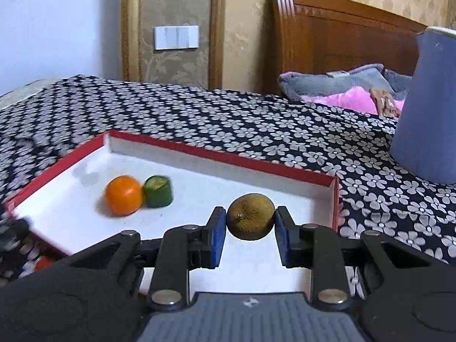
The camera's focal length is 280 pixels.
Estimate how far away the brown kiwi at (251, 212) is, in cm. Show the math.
Actual size ~ 2.4 cm
Opposite edges: (251, 193), (251, 240)
Size in pixels = 240 - 193 = 47 px
Distance = focal length * actual size / size in pixels = 280 * 2.4 / 47 = 14.3 cm
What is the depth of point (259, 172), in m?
0.328
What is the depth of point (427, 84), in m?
0.368
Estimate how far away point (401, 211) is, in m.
0.306
